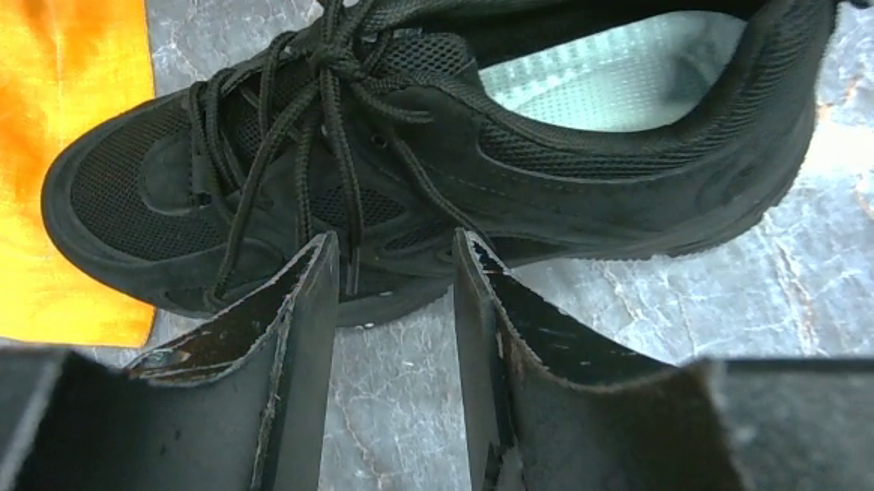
[request] in the photo, which way should the gripper shift sideways to get in line with the shoe @ (x=608, y=104)?
a. left
b. right
[reply] b
[request] Which way, left or right, should the tongue @ (x=415, y=51) be dragged across the image to reach the shoe @ (x=608, y=104)?
a. right
b. left
[reply] a
